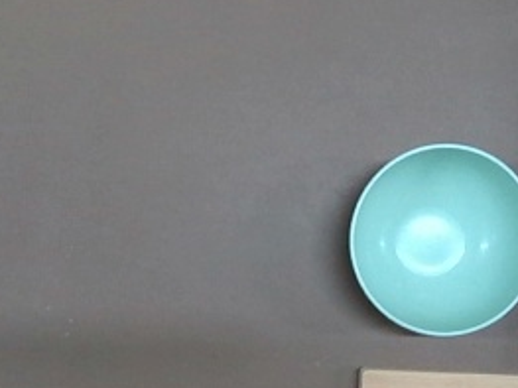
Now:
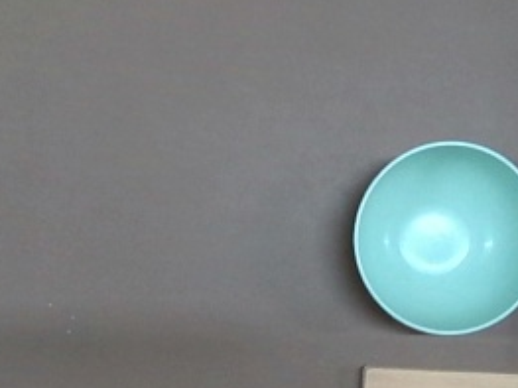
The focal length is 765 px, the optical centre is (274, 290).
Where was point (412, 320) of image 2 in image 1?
[409, 321]
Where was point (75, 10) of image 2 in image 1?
[73, 15]
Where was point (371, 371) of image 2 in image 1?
[367, 372]
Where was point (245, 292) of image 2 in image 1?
[242, 294]
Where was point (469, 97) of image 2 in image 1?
[464, 100]
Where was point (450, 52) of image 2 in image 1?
[444, 55]
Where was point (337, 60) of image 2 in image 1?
[333, 63]
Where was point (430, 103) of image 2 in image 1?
[425, 106]
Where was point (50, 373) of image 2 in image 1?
[48, 375]
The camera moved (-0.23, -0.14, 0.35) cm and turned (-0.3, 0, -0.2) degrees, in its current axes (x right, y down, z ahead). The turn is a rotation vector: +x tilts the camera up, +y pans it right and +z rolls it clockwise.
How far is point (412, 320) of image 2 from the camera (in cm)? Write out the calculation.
In image 1: (409, 321)
Lens distortion: small
Corrected for the turn = (409, 321) rotated by (0.3, 0, 0.2) degrees = (409, 317)
Disparity in x = 409 - 412 = -3 px, too small to triangulate
Estimated depth ≈ 53.8 cm
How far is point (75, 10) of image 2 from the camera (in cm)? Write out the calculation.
In image 1: (73, 15)
Lens distortion: small
Corrected for the turn = (73, 15) rotated by (0.3, 0, 0.2) degrees = (74, 10)
Disparity in x = 74 - 75 = -1 px, too small to triangulate
Estimated depth ≈ 56.8 cm
